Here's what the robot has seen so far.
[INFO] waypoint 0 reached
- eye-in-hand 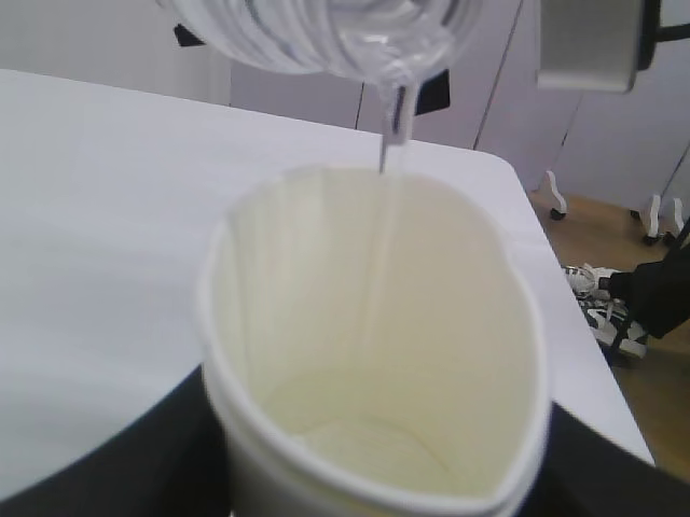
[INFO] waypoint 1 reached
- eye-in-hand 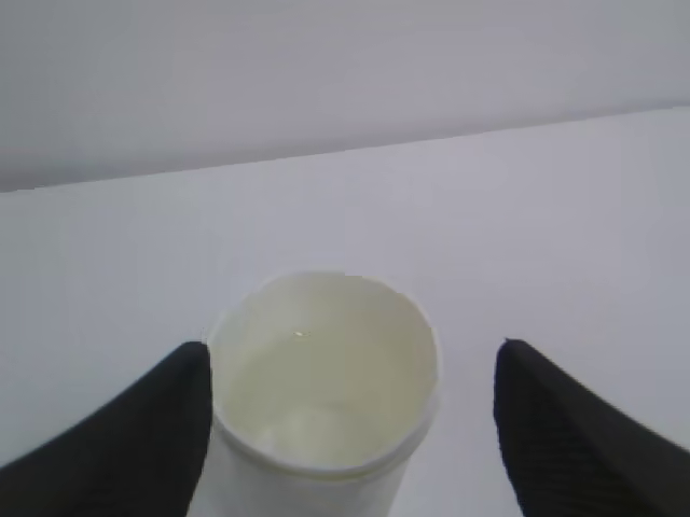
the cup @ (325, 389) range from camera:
22 cm
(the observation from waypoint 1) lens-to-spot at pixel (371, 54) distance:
43 cm
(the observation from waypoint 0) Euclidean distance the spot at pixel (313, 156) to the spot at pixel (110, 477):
41 cm
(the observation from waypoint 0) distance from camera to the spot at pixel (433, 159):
49 cm
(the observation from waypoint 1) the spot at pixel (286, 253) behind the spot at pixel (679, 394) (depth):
7 cm
